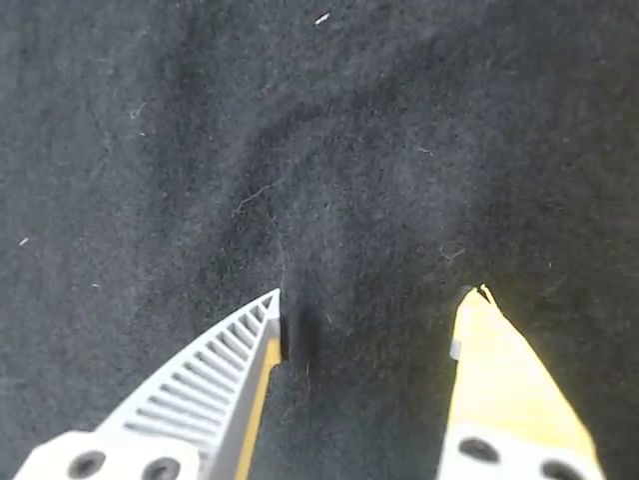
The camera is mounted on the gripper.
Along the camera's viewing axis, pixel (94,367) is 0.144 metres out.
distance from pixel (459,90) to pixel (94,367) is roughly 0.140 metres
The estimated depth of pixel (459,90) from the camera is 0.132 metres.
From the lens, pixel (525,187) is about 0.131 metres away.
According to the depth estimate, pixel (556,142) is 0.130 metres from the camera.
